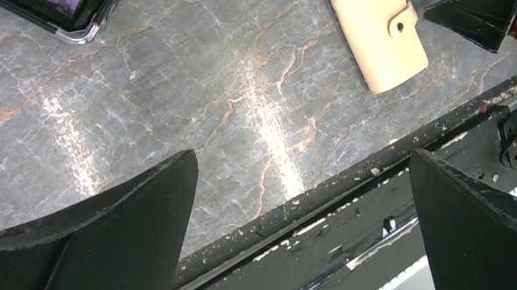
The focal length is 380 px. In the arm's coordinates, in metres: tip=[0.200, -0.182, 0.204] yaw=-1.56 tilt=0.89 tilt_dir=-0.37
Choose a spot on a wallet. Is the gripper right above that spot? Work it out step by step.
Wallet: pixel (377, 16)
Going straight down, the gripper lands at: (209, 115)
Error right in the picture ≈ 0.157 m
Error up in the picture ≈ 0.091 m
Picture right, in the arm's axes = (cos(yaw), sin(yaw)) = (cos(-1.56), sin(-1.56)) = (0.011, -1.000)
Picture up, in the arm's axes = (-sin(yaw), cos(yaw)) = (1.000, 0.011)
Move = error right * picture right + error up * picture up = 0.157 * (0.011, -1.000) + 0.091 * (1.000, 0.011) = (0.093, -0.156) m
Goal = tip + move = (0.200, -0.182) + (0.093, -0.156) = (0.293, -0.338) m
Length of the move = sqrt(0.093^2 + (-0.156)^2) = 0.182 m
Lined up (within 0.02 m)? 0.182 >= 0.02, so no
